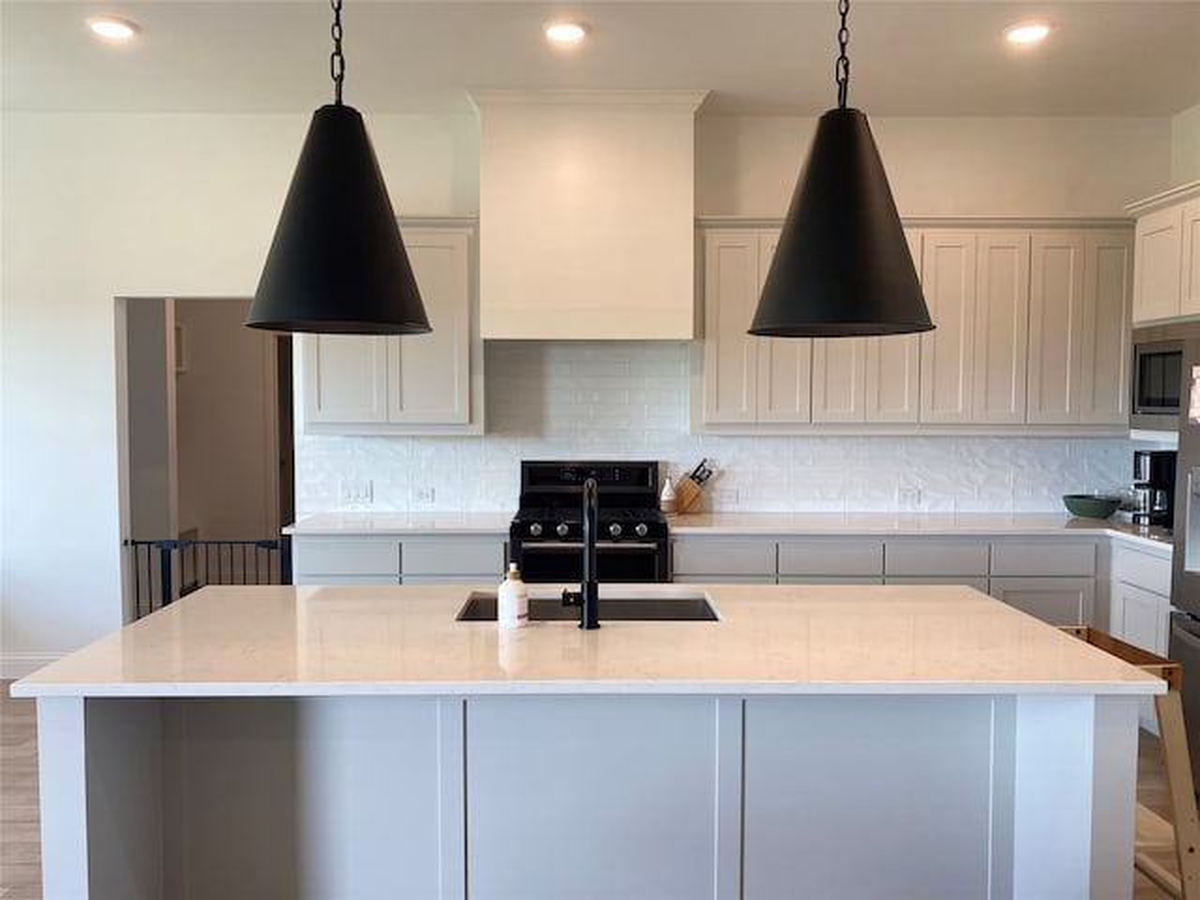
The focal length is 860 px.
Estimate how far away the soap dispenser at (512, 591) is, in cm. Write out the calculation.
Endpoints: (512, 562), (512, 628)
True size ≈ 16.5 cm
Apparent size = 628 − 562 = 66 px
Depth = focal length × true size ÷ apparent size = 860 × 16.5 ÷ 66 = 215.0 cm
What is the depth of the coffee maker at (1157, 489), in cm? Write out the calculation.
Endpoints: (1155, 449), (1151, 526)
True size ≈ 35.6 cm
Apparent size = √((1155 − 1151)² + (526 − 449)²) = 77 px
Depth = focal length × true size ÷ apparent size = 860 × 35.6 ÷ 77 = 397.6 cm
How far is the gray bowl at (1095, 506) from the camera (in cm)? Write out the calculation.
Endpoints: (1063, 501), (1121, 504)
True size ≈ 29.1 cm
Apparent size = √((1121 − 1063)² + (504 − 501)²) = 58 px
Depth = focal length × true size ÷ apparent size = 860 × 29.1 ÷ 58 = 431.5 cm
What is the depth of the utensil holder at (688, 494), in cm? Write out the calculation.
Endpoints: (686, 473), (686, 514)
True size ≈ 21.0 cm
Apparent size = 514 − 473 = 41 px
Depth = focal length × true size ÷ apparent size = 860 × 21.0 ÷ 41 = 440.5 cm
